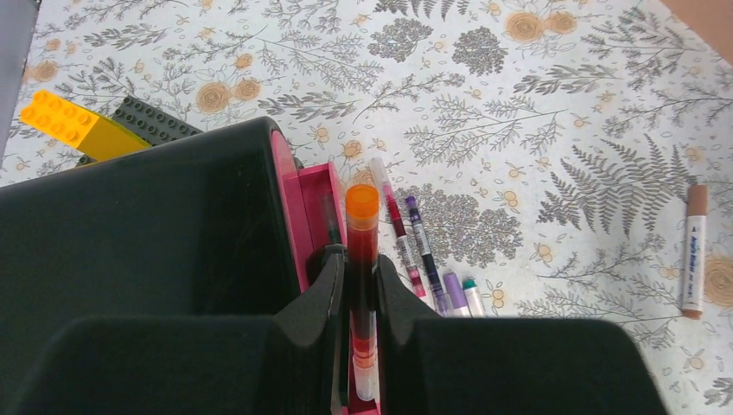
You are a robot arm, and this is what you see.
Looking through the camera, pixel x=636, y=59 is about 39.1 cm away.
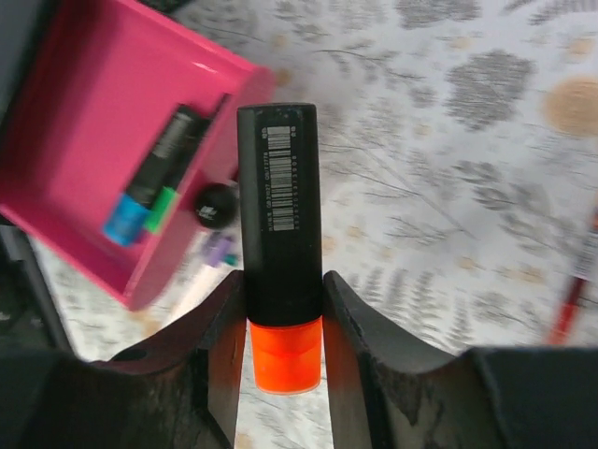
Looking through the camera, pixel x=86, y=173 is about 29.8 cm away.
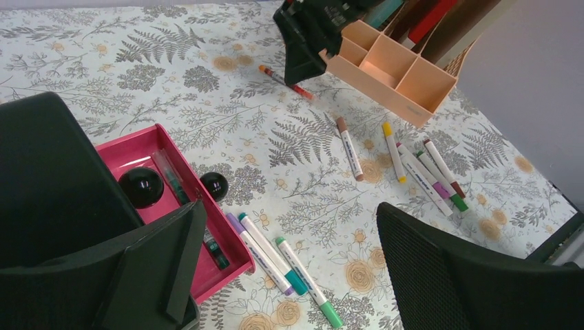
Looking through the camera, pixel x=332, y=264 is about 38.1 cm away.
